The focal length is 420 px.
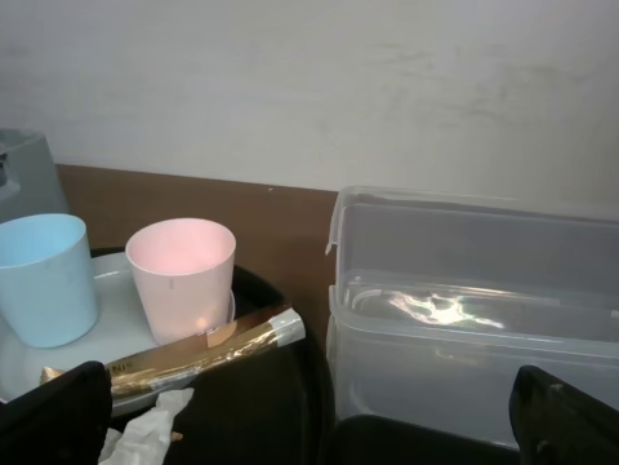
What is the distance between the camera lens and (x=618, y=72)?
0.499 metres

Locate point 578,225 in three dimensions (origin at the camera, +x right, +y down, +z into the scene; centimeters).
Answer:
(23.9, -0.6, 36.9)

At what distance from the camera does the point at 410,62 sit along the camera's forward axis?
531 millimetres

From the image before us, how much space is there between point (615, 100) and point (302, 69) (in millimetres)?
394

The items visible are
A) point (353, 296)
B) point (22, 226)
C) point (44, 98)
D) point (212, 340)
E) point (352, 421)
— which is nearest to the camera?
point (352, 421)

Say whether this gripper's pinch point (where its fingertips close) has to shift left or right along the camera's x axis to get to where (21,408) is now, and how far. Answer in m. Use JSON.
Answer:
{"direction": "left", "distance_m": 0.048}

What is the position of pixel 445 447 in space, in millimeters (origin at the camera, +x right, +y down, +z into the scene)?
(80, 126, 245)

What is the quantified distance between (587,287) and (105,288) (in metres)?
0.455

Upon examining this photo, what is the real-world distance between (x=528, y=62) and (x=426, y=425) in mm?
452

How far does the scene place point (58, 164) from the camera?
683mm

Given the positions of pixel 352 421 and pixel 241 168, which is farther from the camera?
pixel 241 168

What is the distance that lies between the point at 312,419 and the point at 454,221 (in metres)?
0.213

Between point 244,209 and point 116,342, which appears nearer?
point 116,342

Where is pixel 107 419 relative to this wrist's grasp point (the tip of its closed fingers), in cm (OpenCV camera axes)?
(-4.5, 0.8, -0.1)

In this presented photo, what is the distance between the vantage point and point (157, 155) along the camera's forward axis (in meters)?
0.649

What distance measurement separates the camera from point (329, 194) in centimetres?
62.0

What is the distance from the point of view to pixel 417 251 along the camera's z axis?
400 mm

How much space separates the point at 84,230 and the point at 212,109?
34.4cm

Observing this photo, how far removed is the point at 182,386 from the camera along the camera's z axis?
272mm

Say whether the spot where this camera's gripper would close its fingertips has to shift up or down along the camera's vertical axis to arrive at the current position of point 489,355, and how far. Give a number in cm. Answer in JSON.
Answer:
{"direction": "down", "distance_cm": 3.1}

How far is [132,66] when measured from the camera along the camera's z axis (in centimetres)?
59.0

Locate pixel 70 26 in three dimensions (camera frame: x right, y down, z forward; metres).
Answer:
(-0.334, -0.287, 0.577)

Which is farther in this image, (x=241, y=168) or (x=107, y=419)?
(x=241, y=168)

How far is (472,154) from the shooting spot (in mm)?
573

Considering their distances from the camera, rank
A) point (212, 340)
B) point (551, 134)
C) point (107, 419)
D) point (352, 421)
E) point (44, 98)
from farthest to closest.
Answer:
point (44, 98) → point (551, 134) → point (212, 340) → point (352, 421) → point (107, 419)

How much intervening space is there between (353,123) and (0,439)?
21.94 inches

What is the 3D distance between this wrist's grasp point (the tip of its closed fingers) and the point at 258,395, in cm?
21.7
